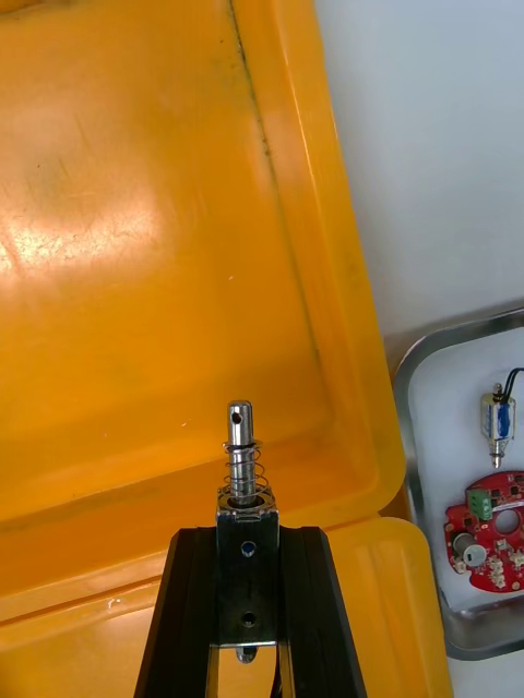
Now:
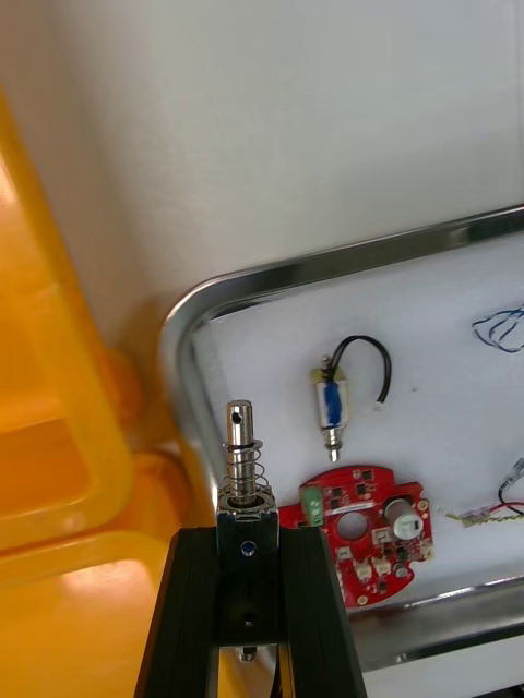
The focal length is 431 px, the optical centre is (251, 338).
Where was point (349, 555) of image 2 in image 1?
[505, 546]
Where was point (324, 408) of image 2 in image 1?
[497, 424]
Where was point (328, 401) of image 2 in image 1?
[500, 419]
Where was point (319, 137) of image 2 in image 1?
[495, 225]
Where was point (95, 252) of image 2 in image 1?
hidden
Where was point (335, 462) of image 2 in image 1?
[496, 468]
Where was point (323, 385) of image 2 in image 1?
[498, 406]
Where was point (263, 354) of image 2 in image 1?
[447, 384]
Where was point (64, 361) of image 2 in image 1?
[375, 392]
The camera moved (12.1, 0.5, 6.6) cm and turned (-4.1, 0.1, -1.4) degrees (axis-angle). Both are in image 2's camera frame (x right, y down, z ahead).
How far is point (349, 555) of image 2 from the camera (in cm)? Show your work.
In image 1: (505, 546)
Lens distortion: small
With the camera's turn undone = (505, 546) rotated by (4.1, -0.1, 1.4) degrees = (491, 515)
Parallax in x = 491 - 349 = 142 px
Pixels from centre = 491 - 251 = 240 px
Depth = (focal length · move right - pixels from centre · move ahead) / parallax = (431 · 12.1 - 240 · 6.6) / 142 = (5215.1 - 1584) / 142 = 3631.1 / 142 = 25.6 cm
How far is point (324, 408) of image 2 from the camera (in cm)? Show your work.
In image 1: (497, 424)
Lens distortion: small
With the camera's turn undone = (497, 424) rotated by (4.1, -0.1, 1.4) degrees = (491, 398)
Parallax in x = 491 - 324 = 167 px
Pixels from centre = 491 - 251 = 240 px
Depth = (focal length · move right - pixels from centre · move ahead) / parallax = (431 · 12.1 - 240 · 6.6) / 167 = (5215.1 - 1584) / 167 = 3631.1 / 167 = 21.7 cm
